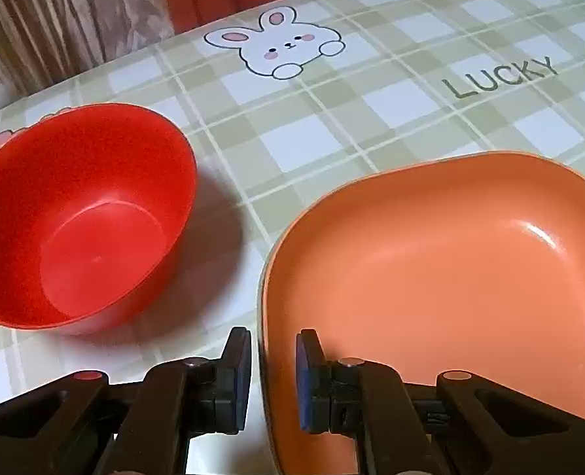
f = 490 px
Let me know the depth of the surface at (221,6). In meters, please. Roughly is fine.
It's roughly 0.37 meters from the lens.
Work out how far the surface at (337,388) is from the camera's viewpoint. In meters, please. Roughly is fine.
The surface at (337,388) sits about 0.10 meters away.
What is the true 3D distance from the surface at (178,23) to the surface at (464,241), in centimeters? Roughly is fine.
roughly 29 centimeters
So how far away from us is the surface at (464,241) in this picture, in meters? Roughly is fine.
Its depth is about 0.21 meters.
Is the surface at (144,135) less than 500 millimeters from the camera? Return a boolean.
true
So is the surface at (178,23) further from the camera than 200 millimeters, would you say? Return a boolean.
true
